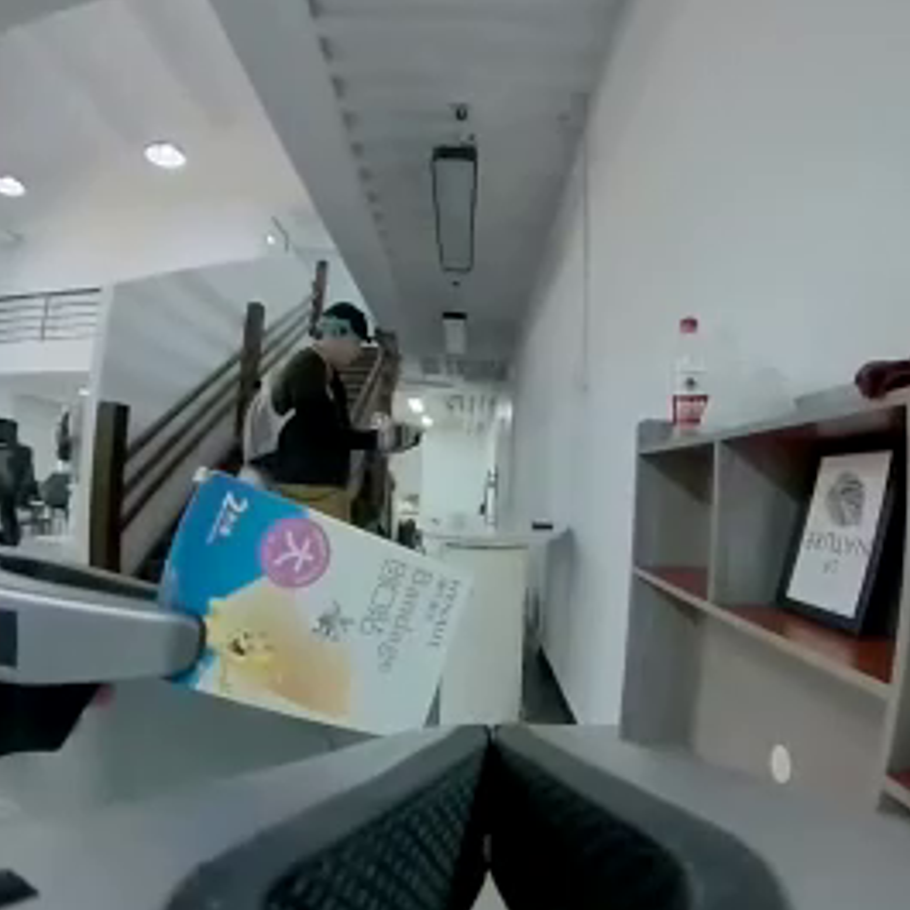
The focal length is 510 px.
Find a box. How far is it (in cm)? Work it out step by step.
Pixel: (321, 609)
Edges: (168, 569), (450, 644)
Size in the image = √((450 − 168)² + (644 − 569)²) = 292 px
True size ≈ 12.3 cm
Depth = focal length × true size ÷ size in the image = 510 × 12.3 ÷ 292 = 21.5 cm
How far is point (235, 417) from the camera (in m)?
4.638
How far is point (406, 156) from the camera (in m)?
2.597
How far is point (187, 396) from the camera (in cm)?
391.3
